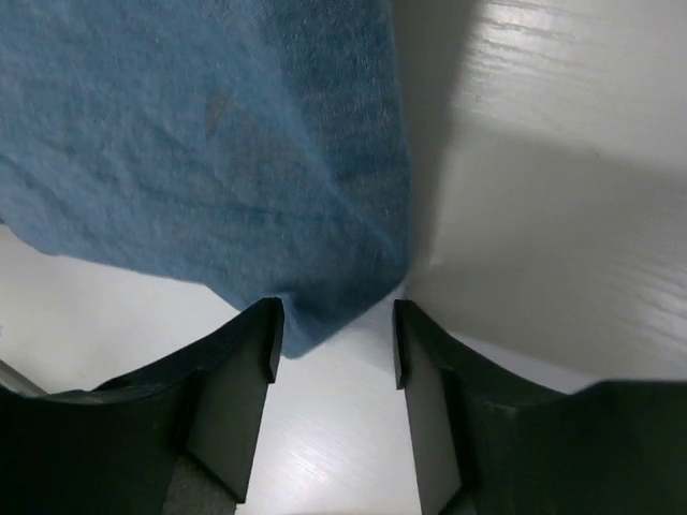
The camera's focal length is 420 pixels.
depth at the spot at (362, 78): 9 centimeters
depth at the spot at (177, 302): 22 centimeters
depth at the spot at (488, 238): 12 centimeters
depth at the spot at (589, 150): 10 centimeters
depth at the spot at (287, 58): 9 centimeters
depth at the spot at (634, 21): 8 centimeters
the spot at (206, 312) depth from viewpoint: 21 centimeters
